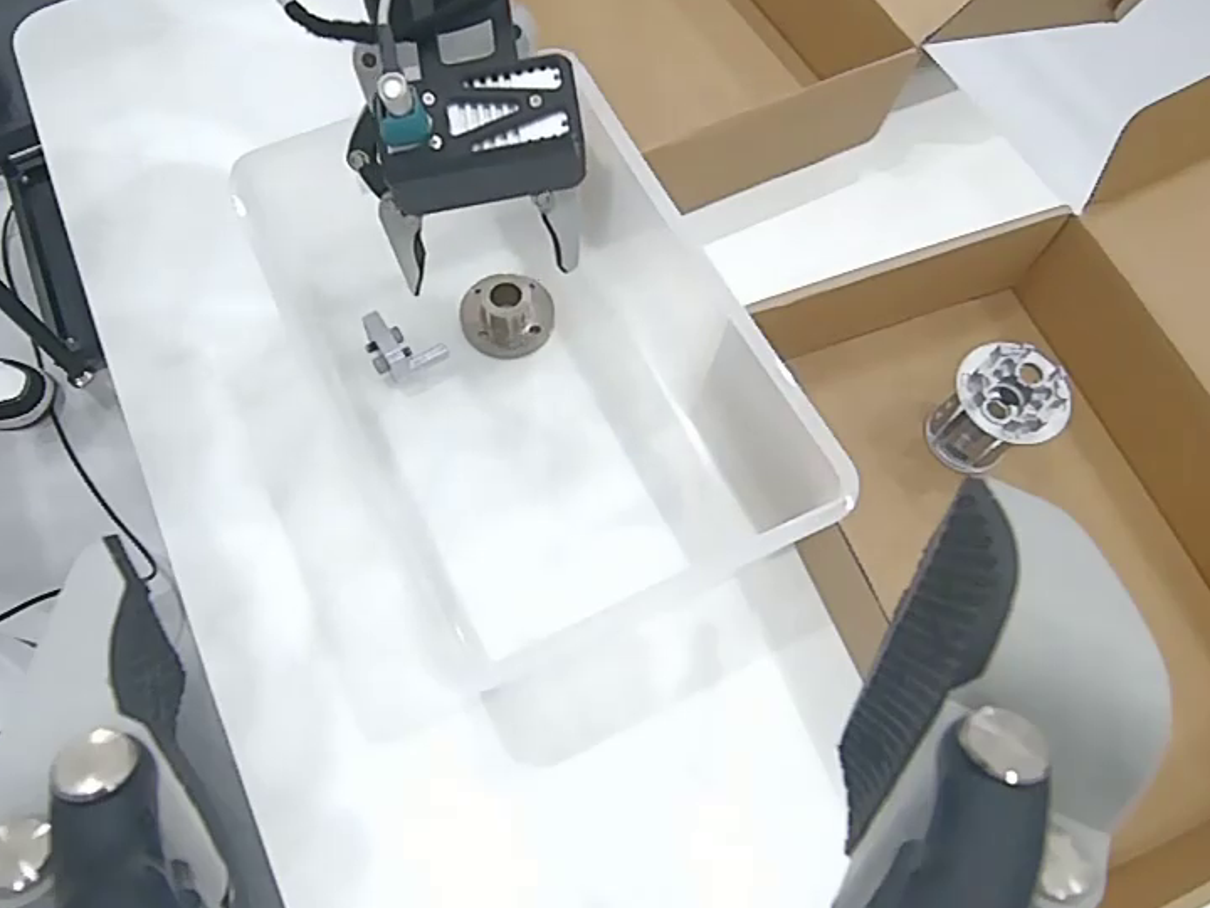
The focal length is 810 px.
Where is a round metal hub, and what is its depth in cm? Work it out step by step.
Position in the image: (505, 316)
Endpoints: (461, 316), (552, 316)
Apparent size = 552 − 461 = 91 px
True size ≈ 5.3 cm
Distance = focal length × true size / apparent size = 810 × 5.3 / 91 = 47.2 cm
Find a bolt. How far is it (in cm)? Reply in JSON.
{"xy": [999, 742], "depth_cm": 7.5}
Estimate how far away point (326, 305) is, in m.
0.479
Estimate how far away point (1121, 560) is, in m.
0.427
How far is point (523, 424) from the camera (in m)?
0.454
